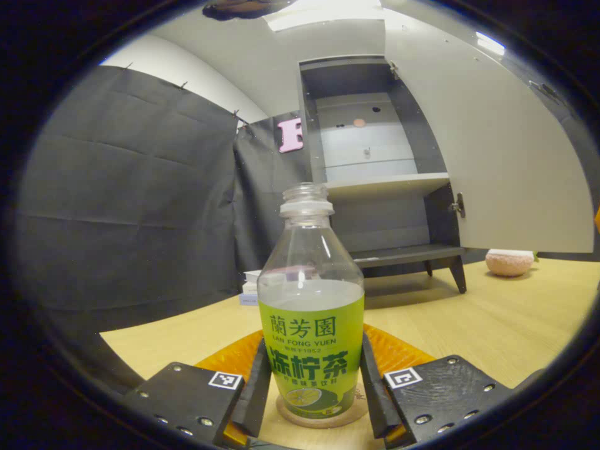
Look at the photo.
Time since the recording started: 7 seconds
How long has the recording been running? The recording has been running for 7 seconds.
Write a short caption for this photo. A gripper's jaws sit on either side of an open plastic drink bottle on a wooden table, with a cabinet behind it.
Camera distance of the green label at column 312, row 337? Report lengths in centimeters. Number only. 8.2
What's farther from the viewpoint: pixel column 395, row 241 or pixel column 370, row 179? pixel column 395, row 241
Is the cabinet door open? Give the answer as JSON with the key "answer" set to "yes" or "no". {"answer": "yes"}
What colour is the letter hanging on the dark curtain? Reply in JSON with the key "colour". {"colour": "pink"}
